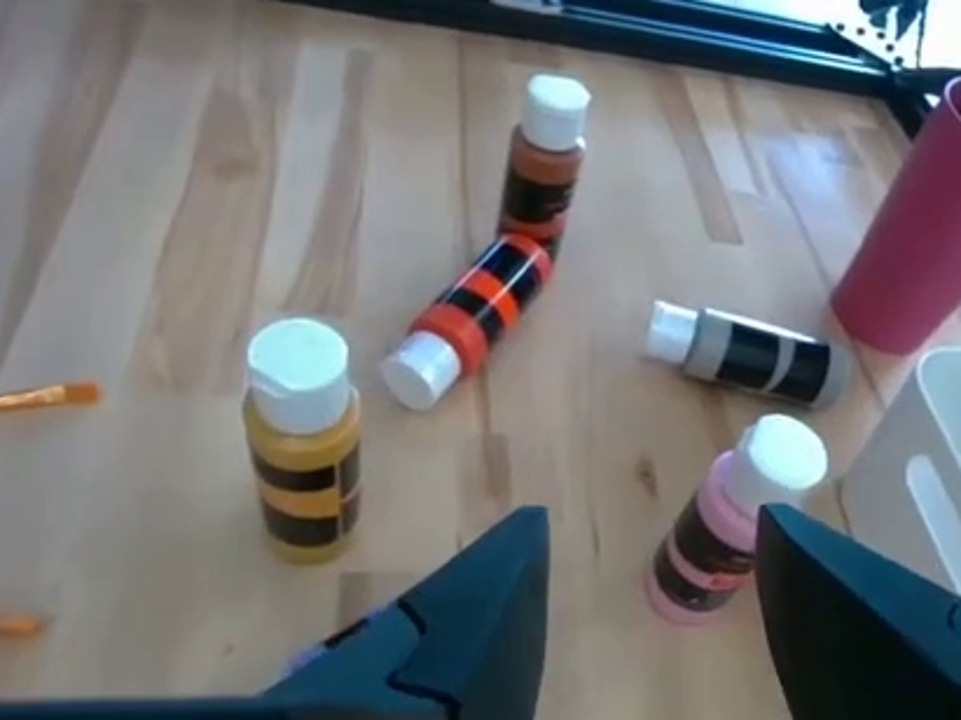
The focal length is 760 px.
[request] Determine which of the mustard bottle at (302, 412) and the paintbrush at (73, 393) is farther from the gripper's fingertips and name it.
[reply] paintbrush
[request] Seen from the wrist camera, is moving the pink bottle at (770, 471) toward the mustard bottle at (302, 412) a move to the right or to the left?
[reply] left
